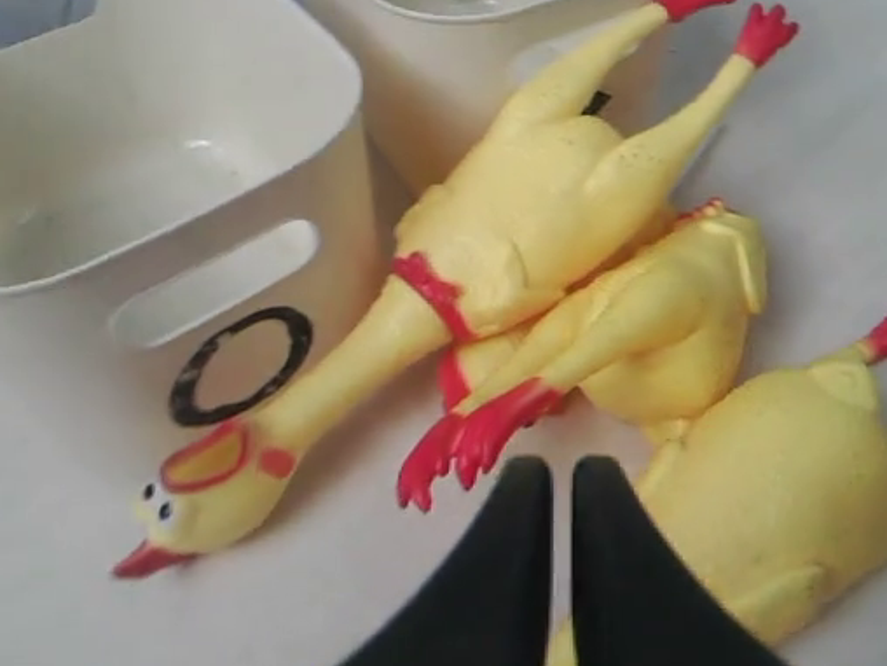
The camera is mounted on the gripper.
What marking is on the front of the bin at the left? A black ring
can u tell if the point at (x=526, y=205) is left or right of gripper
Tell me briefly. Left, no doubt.
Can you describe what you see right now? I see yellow rubber chickens with red feet lying on a pale surface beside off-white plastic bins, with my dark gripper fingers at the bottom.
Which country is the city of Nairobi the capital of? Nairobi is the capital of Kenya.
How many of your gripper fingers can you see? Two
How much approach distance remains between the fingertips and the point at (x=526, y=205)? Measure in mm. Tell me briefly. 266 mm along the approach axis.
